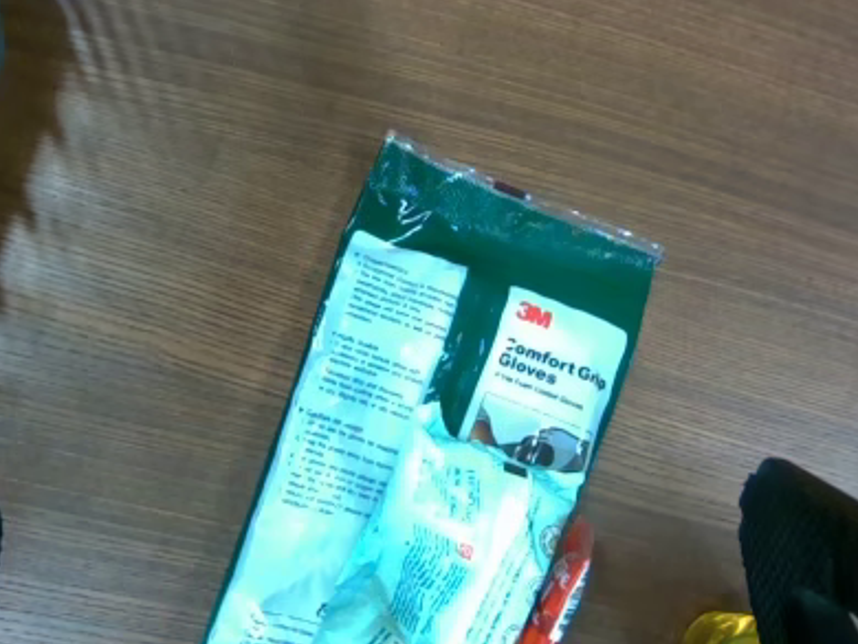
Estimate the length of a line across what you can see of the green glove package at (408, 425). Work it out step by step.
True span ≈ 12.4 cm
Edges: (295, 387), (579, 483)
Apparent span = √((579 − 295)² + (483 − 387)²) = 300 px
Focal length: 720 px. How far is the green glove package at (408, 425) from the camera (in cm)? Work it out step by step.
Distance = focal length × true span / apparent span = 720 × 12.4 / 300 = 29.8 cm
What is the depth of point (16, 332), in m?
0.29
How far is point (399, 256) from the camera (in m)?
0.30
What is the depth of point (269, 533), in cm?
27.8
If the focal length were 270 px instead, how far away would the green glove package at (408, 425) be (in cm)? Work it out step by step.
Distance = focal length × true span / apparent span = 270 × 12.4 / 300 = 11.2 cm
